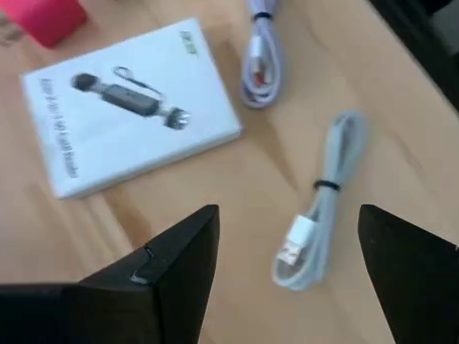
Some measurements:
<question>So how far away from us is the white box in this picture? Reply in plain English.</question>
<answer>It's 8.0 inches away.</answer>
<question>Judging by the image, how wide do you think the white box is? Reply in plain English.</question>
<answer>Looks like 4.6 inches.</answer>
